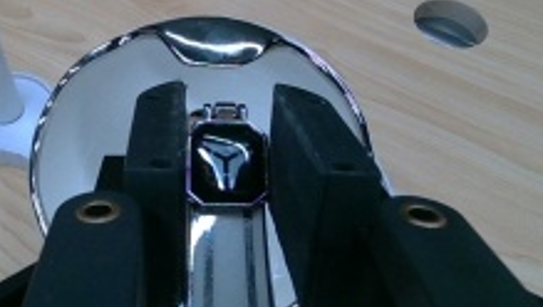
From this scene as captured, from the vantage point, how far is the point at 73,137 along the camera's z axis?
9.03 inches

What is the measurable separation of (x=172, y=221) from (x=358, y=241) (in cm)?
2.7

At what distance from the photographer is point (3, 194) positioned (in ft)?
0.92

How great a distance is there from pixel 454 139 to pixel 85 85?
8.79 inches

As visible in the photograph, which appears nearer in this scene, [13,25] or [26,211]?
[26,211]

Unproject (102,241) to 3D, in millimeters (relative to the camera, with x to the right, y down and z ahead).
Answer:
(-21, 11, 65)

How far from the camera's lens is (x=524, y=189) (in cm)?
32.7

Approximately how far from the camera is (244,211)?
98 millimetres

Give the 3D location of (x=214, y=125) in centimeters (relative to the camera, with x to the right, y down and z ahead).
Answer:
(-1.2, -0.6, 11.2)

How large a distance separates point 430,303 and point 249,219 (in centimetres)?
4.1

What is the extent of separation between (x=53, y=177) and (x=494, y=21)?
328 millimetres

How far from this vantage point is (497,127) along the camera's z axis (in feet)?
1.15

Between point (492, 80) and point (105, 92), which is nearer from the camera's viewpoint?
point (105, 92)

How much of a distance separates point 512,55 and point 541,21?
0.156 ft

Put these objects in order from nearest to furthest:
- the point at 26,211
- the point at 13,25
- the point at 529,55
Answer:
the point at 26,211, the point at 13,25, the point at 529,55

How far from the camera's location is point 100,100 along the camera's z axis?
22.8 cm

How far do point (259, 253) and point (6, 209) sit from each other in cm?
23.3

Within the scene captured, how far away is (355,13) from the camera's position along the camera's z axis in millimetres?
392

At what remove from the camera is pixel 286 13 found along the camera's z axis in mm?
385

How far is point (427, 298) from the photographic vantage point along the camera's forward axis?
6.2cm

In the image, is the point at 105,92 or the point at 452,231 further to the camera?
the point at 105,92

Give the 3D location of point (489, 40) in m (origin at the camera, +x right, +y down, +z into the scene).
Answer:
(0.147, -0.078, 0.391)

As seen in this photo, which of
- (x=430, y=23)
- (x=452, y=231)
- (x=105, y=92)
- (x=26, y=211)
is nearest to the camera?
(x=452, y=231)
